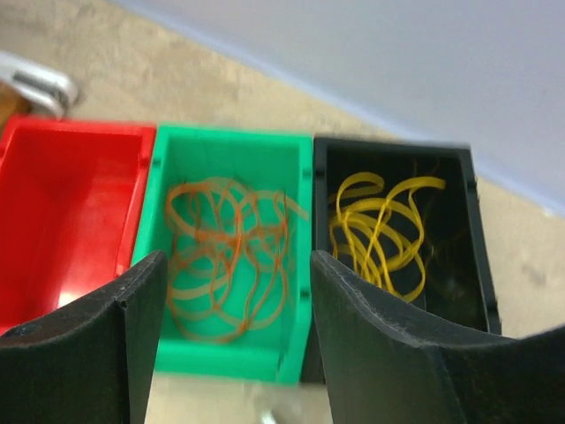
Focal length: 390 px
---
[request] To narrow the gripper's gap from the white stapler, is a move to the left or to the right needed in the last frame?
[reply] left
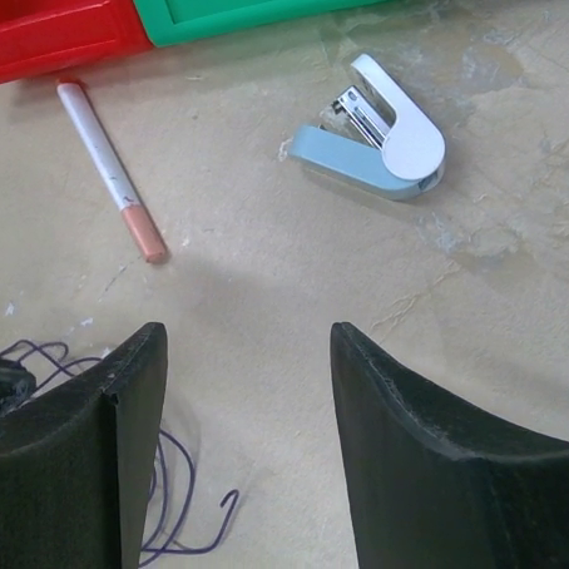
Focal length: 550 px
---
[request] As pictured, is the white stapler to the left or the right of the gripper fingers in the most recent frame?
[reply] right
